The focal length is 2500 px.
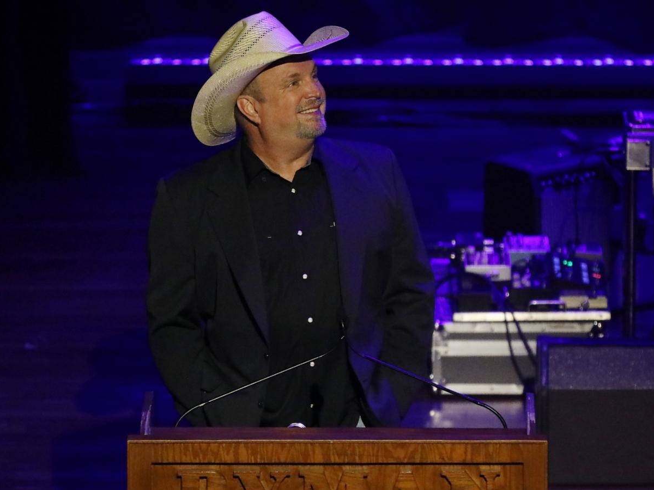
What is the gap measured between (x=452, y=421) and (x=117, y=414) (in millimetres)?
1400

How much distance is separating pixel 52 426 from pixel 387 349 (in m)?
4.37

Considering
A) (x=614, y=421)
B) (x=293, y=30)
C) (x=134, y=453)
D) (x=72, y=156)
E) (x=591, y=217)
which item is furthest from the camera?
(x=293, y=30)

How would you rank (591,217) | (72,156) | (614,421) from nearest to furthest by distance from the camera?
(614,421) → (591,217) → (72,156)

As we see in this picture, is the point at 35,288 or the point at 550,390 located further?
the point at 35,288

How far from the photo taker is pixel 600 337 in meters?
10.0

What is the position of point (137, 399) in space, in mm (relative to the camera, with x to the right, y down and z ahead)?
(-813, 666, 10729)

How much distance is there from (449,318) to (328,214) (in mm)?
4855

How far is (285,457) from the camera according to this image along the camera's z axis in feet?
13.1

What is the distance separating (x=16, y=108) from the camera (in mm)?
22030

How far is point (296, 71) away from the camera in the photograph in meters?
5.66

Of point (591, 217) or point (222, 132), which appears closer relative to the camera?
point (222, 132)

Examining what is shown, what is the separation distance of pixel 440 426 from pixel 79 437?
4.82 ft

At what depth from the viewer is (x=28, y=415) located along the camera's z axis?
10.4 m

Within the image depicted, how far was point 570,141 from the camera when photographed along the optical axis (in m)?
13.1

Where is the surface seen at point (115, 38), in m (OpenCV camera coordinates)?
(-2.55, -2.49, 30.11)

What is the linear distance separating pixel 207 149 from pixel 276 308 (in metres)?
17.6

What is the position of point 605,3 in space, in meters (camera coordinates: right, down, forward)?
(3.36, -2.92, 30.24)

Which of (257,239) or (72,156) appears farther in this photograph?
(72,156)

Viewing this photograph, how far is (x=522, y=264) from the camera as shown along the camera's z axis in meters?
11.2

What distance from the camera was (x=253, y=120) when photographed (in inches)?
229

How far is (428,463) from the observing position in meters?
4.00

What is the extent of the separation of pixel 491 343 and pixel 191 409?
244 inches
